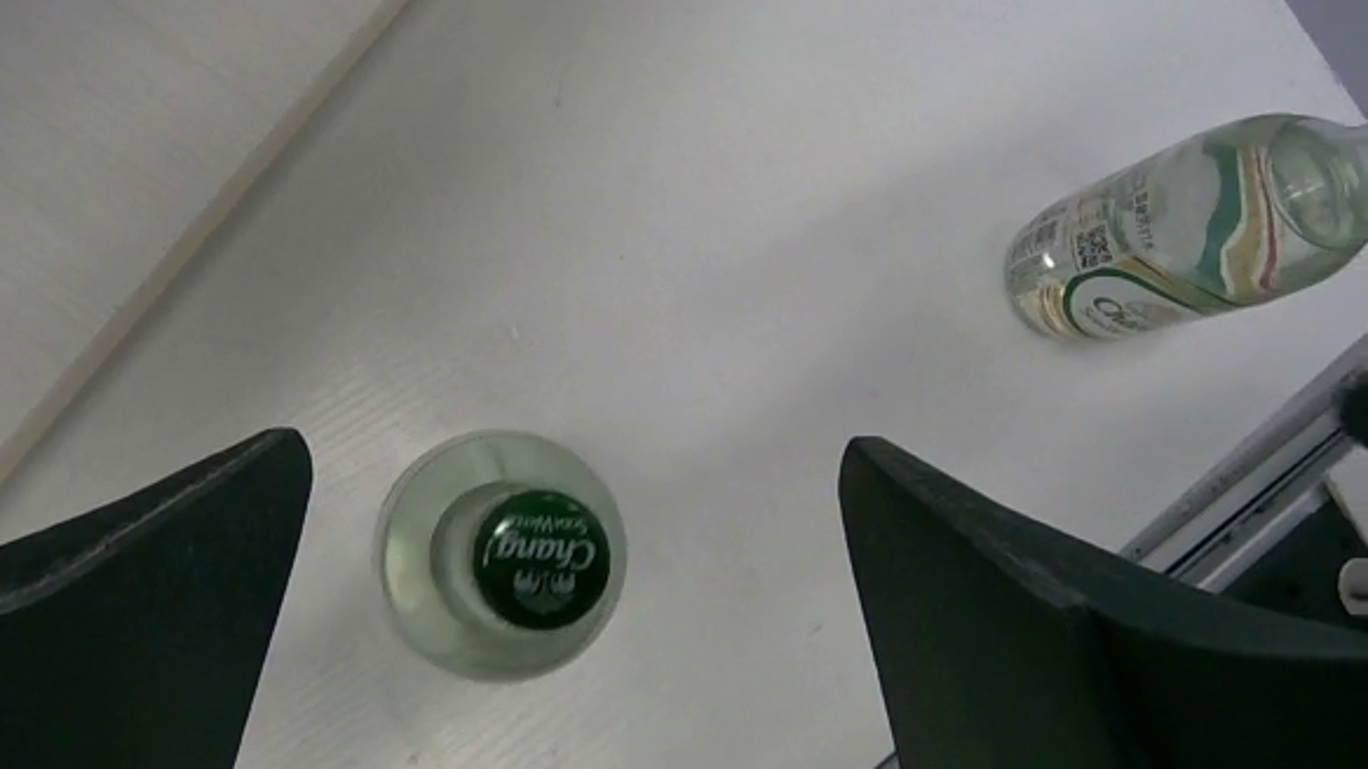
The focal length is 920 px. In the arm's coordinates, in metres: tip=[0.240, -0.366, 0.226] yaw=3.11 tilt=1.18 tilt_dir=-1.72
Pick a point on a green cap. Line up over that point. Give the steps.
Green cap: pixel (540, 554)
Going straight down, the gripper lands at: (539, 474)
Offset right in the image: about 0.000 m
Offset up in the image: about -0.015 m
Image right, in the arm's axes = (cos(yaw), sin(yaw)) = (cos(3.11), sin(3.11)) = (-1.000, 0.032)
Image up, in the arm's axes = (-sin(yaw), cos(yaw)) = (-0.032, -1.000)
Move = offset right * image right + offset up * image up = 0.000 * (-1.000, 0.032) + (-0.015) * (-0.032, -1.000) = (0.000, 0.015) m
Target = tip + move = (0.240, -0.366) + (0.000, 0.015) = (0.240, -0.351) m
Distance to move = sqrt(0.000^2 + 0.015^2) = 0.015 m
Lined up to begin with (within 0.02 m)? 0.015 < 0.02, so yes
